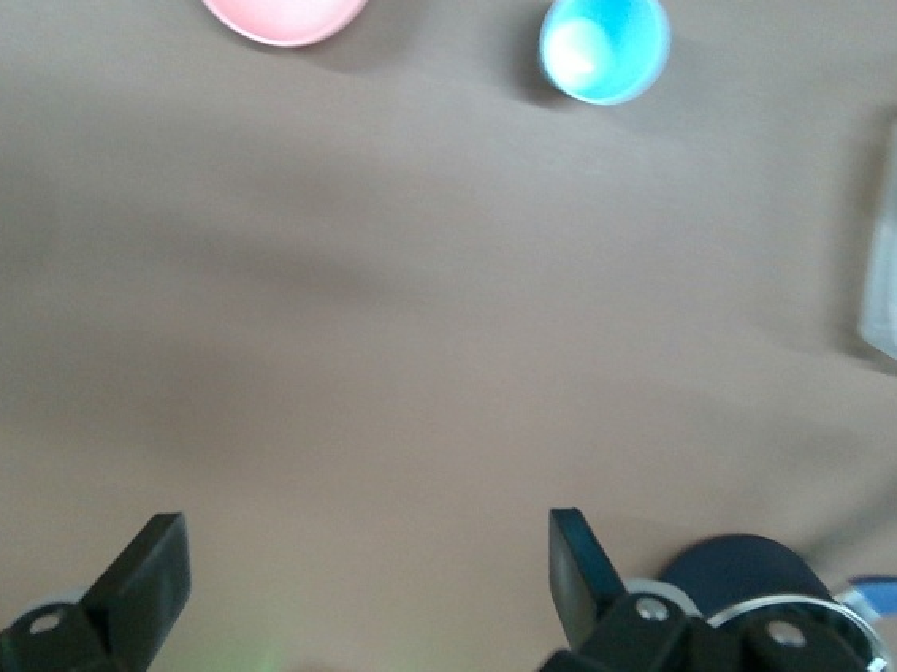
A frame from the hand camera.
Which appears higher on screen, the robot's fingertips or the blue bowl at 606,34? The blue bowl at 606,34
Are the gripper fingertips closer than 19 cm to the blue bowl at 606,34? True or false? False
